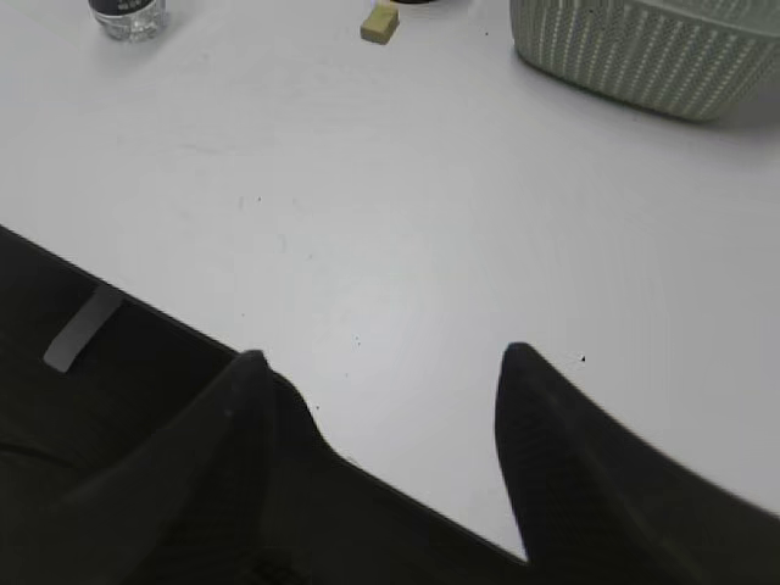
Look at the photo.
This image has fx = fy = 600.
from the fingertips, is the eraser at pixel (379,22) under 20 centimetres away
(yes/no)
No.
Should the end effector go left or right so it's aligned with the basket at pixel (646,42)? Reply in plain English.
With the gripper as reference, the basket at pixel (646,42) sits to the right.
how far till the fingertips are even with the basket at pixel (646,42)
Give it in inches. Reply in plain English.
Depth-wise, along the approach, the basket at pixel (646,42) lies in front of the fingers by 12.6 inches.
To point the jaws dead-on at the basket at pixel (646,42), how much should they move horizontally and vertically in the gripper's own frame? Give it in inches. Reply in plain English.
The in-plane displacement from the gripper axis to the basket at pixel (646,42) amounts to 7.0 inches to the right and 1.8 inches up.
